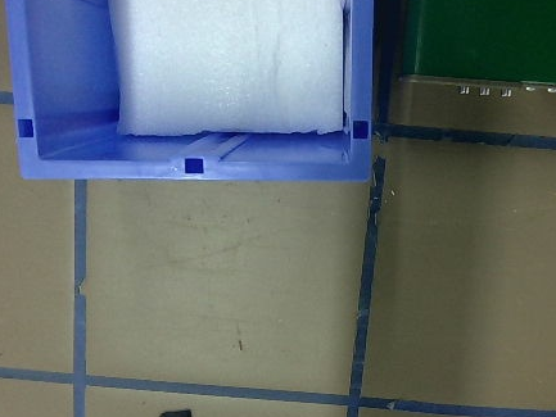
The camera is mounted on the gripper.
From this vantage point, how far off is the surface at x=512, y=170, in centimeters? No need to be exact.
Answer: 47 centimeters or so.
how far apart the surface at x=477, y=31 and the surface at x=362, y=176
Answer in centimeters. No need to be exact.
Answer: I'd say 13 centimeters.
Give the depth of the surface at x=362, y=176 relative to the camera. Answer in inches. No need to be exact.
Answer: It's about 13 inches away.
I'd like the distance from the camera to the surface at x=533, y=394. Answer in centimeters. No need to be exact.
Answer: Maybe 50 centimeters.
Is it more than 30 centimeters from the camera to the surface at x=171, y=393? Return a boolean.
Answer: true
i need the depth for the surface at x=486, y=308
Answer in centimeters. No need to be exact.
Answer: About 49 centimeters.
